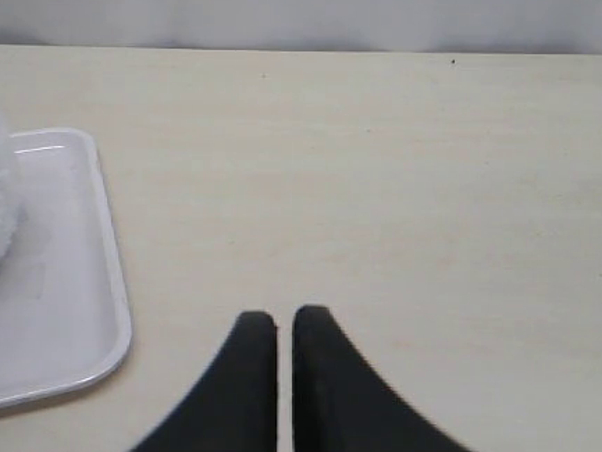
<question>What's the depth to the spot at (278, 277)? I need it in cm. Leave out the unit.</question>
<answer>41.1</answer>
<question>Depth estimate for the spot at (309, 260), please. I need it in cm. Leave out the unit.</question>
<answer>42.5</answer>
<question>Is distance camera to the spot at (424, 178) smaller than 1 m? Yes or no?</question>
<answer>yes</answer>
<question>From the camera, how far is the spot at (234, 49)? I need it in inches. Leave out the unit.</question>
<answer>27.1</answer>
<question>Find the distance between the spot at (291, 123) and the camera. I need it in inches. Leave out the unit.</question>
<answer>22.2</answer>
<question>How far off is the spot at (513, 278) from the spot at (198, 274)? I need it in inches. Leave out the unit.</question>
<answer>7.4</answer>
